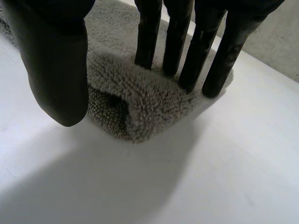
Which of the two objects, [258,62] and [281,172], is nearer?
[281,172]

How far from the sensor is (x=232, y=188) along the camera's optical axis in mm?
142

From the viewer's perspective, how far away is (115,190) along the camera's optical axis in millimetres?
109

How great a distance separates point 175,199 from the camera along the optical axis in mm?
118

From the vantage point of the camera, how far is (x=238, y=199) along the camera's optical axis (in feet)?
0.449

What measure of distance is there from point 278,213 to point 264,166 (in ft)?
0.143

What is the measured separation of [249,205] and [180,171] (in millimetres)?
59

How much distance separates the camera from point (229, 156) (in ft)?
0.543

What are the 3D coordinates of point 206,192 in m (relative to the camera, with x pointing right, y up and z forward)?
(0.042, -0.059, 0.131)

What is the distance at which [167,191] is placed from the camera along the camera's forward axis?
120 mm

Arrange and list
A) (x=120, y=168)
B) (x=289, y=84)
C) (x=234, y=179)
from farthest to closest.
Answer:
(x=289, y=84) > (x=234, y=179) > (x=120, y=168)

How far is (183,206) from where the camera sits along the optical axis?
0.117 m

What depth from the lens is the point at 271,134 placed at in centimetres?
22.2

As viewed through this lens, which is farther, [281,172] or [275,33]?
[275,33]

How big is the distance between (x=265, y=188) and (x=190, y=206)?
0.269 ft

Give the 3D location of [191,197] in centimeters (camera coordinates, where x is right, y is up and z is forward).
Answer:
(2.9, -5.9, 12.3)

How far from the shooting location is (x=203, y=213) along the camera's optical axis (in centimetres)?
11.9

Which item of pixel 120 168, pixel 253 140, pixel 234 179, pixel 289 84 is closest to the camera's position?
pixel 120 168

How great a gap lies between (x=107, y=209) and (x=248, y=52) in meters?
0.681

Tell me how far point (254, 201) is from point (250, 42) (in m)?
0.607

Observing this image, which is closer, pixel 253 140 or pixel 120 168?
pixel 120 168

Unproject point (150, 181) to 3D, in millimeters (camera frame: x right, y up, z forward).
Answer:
(2, -47, 121)

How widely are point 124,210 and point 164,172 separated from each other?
0.124ft
